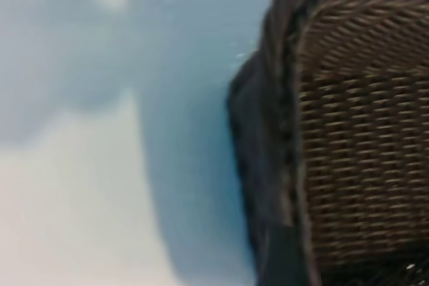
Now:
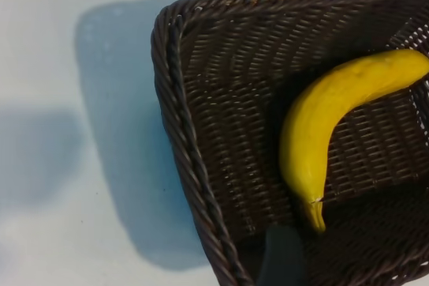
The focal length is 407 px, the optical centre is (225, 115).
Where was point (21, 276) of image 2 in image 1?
out of view
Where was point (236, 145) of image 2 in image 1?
moved
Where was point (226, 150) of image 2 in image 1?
moved
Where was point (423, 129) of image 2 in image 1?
out of view
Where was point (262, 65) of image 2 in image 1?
moved
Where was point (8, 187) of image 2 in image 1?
out of view
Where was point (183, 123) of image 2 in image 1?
moved
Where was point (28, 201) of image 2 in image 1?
out of view
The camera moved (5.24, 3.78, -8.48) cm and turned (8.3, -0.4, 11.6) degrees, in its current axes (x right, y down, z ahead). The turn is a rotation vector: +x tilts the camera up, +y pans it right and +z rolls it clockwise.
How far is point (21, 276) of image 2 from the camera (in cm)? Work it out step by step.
In image 1: out of view, so can't triangulate
Depth by eye ≈ 10.8 cm
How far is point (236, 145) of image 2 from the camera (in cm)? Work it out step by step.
In image 1: it moved, so can't triangulate
Depth by eye ≈ 12.8 cm
